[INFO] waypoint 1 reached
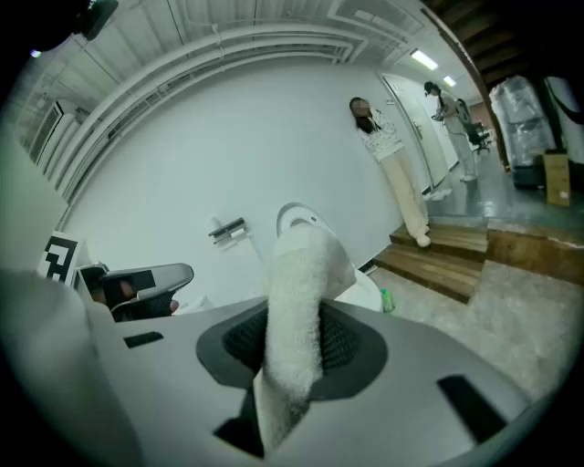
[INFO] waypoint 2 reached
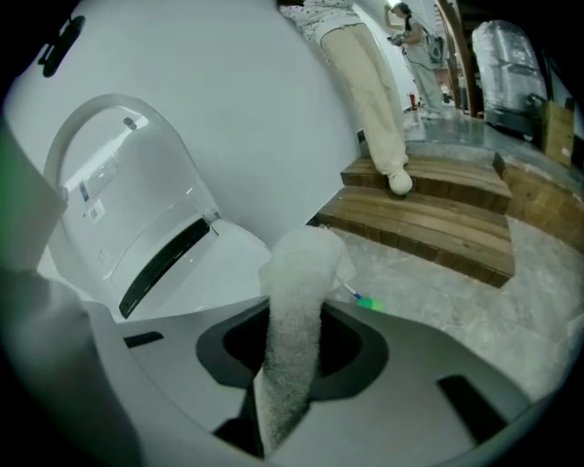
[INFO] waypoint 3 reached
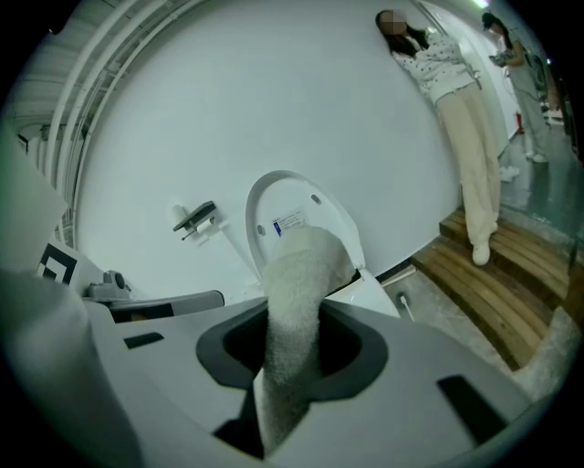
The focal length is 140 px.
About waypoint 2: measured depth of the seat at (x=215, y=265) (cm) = 21.1
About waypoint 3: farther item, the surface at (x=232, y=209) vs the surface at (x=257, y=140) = surface at (x=232, y=209)
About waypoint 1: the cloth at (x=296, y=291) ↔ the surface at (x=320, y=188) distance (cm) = 120.7
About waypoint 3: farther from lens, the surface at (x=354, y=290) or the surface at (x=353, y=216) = surface at (x=353, y=216)
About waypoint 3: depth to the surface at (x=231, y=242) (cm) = 74.6
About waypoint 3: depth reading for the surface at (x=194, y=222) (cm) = 68.2
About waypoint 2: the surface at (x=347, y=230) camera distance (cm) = 74.8
